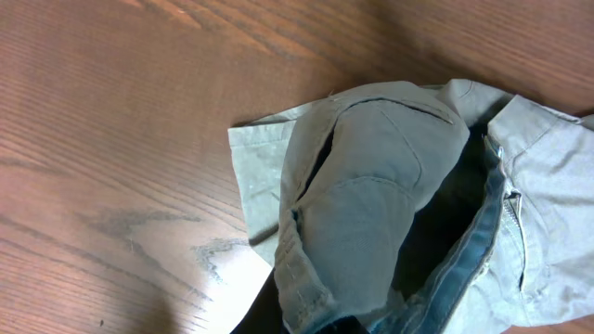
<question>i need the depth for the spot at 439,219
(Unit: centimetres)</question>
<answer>About 29.3 cm</answer>
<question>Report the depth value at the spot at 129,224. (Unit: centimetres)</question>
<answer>About 30.4 cm</answer>
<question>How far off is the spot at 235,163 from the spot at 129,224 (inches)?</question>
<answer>About 4.9 in</answer>
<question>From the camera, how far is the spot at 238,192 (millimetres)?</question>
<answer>About 307 mm</answer>
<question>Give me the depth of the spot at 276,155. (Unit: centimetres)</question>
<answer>About 30.7 cm</answer>
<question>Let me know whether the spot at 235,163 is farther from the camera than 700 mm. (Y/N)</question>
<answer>N</answer>
